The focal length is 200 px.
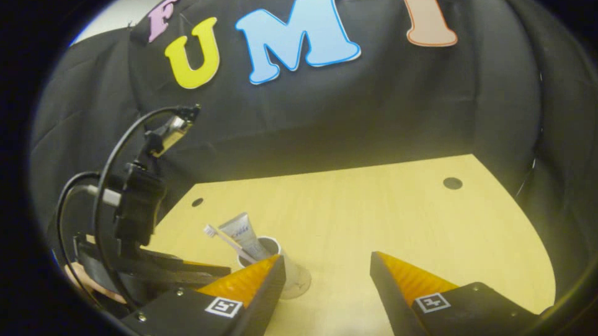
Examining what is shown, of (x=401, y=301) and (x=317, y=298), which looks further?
(x=317, y=298)

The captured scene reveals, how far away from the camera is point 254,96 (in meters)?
0.602

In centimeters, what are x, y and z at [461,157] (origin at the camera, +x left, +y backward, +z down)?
(-50.1, -47.2, -4.0)

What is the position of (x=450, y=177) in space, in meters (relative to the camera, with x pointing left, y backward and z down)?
(-0.400, -0.420, 0.028)

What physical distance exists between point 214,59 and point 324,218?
69.2cm

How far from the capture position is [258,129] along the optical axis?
0.657 metres

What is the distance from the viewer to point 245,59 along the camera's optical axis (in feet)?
1.791

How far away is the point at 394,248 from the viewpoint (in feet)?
1.005

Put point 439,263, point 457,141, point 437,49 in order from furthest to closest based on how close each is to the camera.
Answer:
1. point 457,141
2. point 437,49
3. point 439,263

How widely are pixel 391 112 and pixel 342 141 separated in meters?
0.175

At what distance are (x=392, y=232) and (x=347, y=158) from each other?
1.045 ft

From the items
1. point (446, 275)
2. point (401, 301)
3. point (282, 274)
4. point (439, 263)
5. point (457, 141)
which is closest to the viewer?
point (401, 301)

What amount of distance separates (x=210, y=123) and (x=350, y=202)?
608 mm

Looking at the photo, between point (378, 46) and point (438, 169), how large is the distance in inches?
16.43

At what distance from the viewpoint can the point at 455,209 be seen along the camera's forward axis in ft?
1.067

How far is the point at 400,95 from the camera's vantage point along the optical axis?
448 millimetres

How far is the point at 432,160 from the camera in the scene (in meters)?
0.516

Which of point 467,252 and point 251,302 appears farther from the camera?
point 467,252

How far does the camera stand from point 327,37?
412 millimetres

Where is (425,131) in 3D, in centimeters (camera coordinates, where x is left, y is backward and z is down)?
(-35.8, -48.0, -12.1)

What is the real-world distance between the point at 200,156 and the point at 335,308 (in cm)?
82.2

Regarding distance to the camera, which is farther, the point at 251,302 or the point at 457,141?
the point at 457,141

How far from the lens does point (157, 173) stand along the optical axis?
3.245 ft
